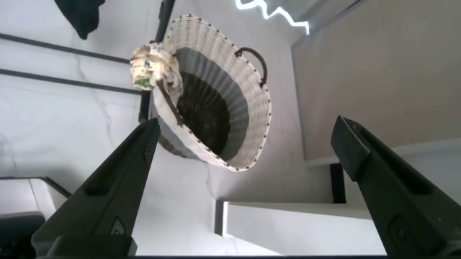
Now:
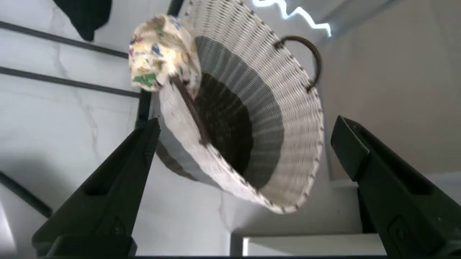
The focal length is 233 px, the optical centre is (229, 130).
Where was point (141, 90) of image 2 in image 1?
[141, 89]
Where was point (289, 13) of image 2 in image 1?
[269, 13]
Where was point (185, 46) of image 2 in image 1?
[165, 61]
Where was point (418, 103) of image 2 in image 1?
[369, 92]
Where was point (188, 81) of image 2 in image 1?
[172, 82]
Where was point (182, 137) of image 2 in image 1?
[169, 122]
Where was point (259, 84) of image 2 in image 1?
[231, 82]
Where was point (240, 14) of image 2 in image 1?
[210, 31]
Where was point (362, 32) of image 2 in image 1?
[331, 32]
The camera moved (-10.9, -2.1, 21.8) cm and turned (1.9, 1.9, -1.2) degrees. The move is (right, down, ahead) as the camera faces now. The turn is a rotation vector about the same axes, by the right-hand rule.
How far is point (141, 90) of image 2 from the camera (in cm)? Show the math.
In image 1: (141, 89)
Lens distortion: small
Without the rotation = (141, 89) rotated by (-1.9, -1.9, 1.2) degrees = (133, 95)
Disparity in x = 133 − 141 = -8 px, too small to triangulate
Depth by eye ≈ 81.8 cm
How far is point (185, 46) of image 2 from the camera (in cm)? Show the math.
In image 1: (165, 61)
Lens distortion: small
Without the rotation = (165, 61) rotated by (-1.9, -1.9, 1.2) degrees = (159, 67)
Disparity in x = 159 − 185 = -26 px
Pixels from centre = 159 − 229 = -70 px
Depth = (focal length × move right − pixels from centre × move ahead) / disparity = (233 × (-10.9) − (-70) × 21.8) / (-26) = (-2539.7 − (-1526)) / (-26) = -1013.7 / (-26) = 39.0 cm
